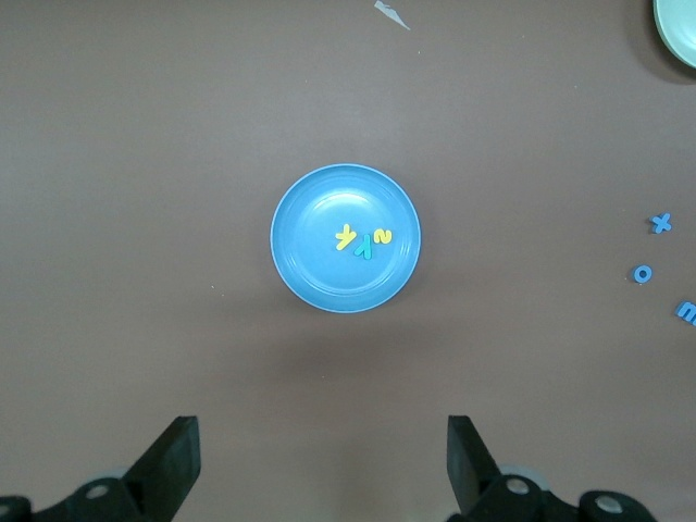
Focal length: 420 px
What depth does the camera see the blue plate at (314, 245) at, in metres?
Somewhere near 0.573m.
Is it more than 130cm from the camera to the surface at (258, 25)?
No
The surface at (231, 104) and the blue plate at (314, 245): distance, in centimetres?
Around 21.3cm.
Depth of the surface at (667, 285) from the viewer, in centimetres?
About 60.5cm from the camera.
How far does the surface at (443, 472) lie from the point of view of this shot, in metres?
It's about 0.642m away.
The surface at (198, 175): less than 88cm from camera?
Yes
